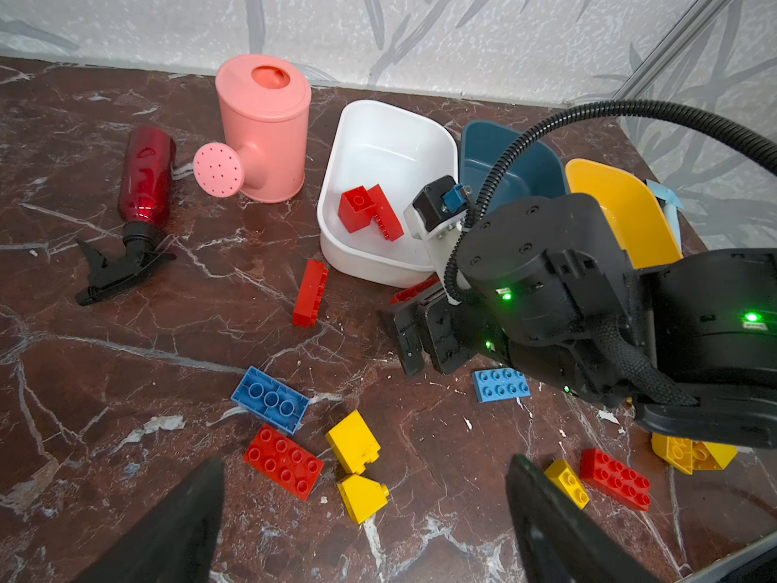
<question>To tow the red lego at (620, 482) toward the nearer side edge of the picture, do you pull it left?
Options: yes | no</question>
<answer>no</answer>
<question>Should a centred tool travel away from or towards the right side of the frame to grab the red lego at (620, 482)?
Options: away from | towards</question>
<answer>towards</answer>
